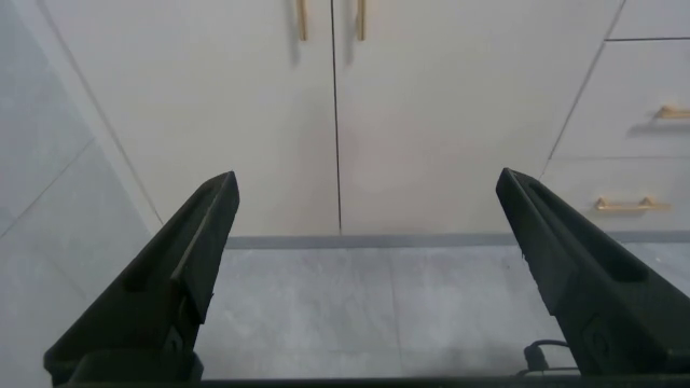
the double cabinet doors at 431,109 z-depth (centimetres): 62
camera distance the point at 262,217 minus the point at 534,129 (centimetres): 15
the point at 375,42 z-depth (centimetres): 54
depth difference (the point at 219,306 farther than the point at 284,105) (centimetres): 25
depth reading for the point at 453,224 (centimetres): 85
